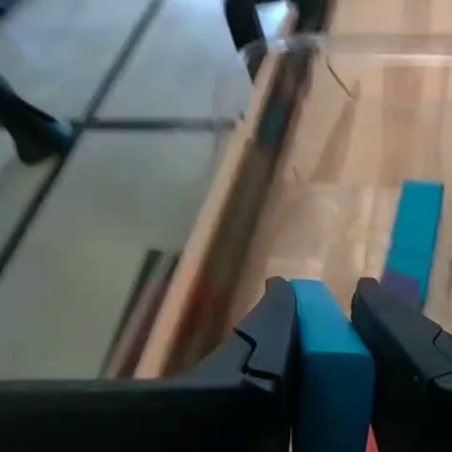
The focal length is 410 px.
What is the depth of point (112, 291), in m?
1.316
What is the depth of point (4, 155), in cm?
183.9
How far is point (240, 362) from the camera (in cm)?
6.3
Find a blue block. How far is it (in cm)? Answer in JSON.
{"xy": [337, 364], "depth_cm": 7.2}
